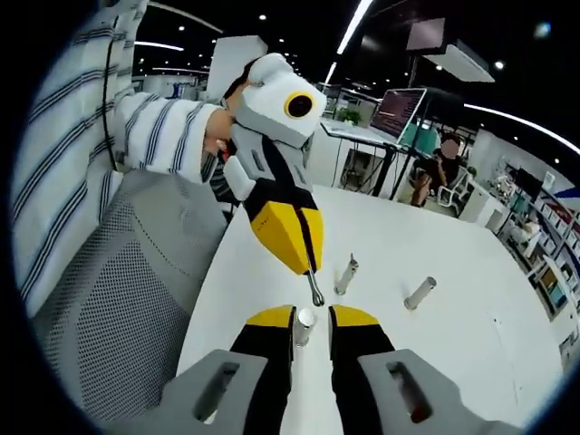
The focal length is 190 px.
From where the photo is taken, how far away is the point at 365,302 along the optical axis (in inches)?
10.18

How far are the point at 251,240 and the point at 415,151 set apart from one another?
1.77 m

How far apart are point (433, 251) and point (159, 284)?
570mm

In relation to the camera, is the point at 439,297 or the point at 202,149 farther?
the point at 439,297

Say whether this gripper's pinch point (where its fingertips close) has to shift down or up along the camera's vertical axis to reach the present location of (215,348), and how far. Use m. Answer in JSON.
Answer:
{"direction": "down", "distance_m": 0.081}

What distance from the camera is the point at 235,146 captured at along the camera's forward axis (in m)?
0.14

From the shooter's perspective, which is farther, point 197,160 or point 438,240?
point 438,240

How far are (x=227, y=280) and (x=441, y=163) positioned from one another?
2.31 meters

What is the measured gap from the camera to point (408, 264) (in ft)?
1.13

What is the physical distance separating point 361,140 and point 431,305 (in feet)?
1.66

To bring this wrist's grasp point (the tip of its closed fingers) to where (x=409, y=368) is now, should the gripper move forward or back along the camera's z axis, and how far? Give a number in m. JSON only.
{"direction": "back", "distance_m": 0.083}

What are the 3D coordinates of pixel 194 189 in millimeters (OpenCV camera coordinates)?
(-184, -55, 290)

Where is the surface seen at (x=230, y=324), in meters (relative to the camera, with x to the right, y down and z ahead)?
(-0.085, 0.124, 0.196)

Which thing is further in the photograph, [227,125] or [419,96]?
[419,96]

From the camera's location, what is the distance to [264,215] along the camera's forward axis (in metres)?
0.12

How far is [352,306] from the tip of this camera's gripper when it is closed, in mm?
155

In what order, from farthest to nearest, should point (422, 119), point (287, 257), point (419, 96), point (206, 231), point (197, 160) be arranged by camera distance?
point (422, 119)
point (419, 96)
point (206, 231)
point (197, 160)
point (287, 257)

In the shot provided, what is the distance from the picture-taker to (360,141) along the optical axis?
58.3cm

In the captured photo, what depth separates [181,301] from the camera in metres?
0.24

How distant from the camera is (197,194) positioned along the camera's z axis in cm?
29.6

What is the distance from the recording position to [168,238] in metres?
0.24

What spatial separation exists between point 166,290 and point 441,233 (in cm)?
70.2

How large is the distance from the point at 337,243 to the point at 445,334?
272mm

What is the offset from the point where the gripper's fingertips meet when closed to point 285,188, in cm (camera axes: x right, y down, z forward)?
(-1.7, -8.9, 3.3)

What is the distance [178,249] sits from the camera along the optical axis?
0.26 metres

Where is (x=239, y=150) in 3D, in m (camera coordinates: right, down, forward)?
(-0.045, -0.052, 0.129)

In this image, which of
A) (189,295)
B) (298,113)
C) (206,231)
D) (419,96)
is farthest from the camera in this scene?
(419,96)
